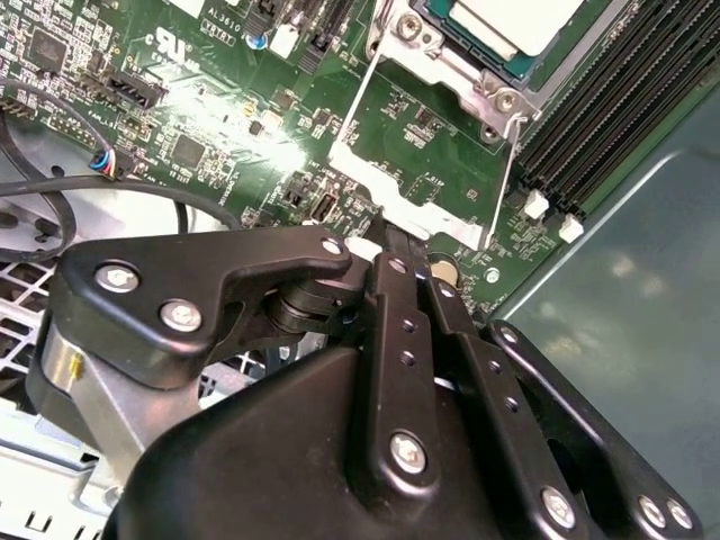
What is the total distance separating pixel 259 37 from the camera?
0.149m

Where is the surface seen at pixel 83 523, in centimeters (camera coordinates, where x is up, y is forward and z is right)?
(-10.2, 17.6, -11.0)

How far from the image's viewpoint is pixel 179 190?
0.602ft

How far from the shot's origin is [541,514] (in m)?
0.062

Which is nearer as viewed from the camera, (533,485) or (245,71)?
(533,485)

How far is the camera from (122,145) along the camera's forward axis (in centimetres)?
18.1

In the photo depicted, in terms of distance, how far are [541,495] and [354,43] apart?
0.155 metres

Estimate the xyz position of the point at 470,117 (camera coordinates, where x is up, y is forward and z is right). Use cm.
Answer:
(6.0, 17.8, 4.5)

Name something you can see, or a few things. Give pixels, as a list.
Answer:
- cpu cover (411, 197)

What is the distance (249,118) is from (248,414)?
141 millimetres

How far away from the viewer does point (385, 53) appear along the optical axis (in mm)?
164

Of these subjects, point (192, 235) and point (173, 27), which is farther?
point (173, 27)

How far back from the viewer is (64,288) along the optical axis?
6.6 centimetres

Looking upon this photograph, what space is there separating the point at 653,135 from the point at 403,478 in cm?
18.7

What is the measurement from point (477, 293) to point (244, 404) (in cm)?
17.4

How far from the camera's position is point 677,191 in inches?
6.62

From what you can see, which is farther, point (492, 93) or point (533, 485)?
point (492, 93)

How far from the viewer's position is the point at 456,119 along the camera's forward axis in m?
0.178
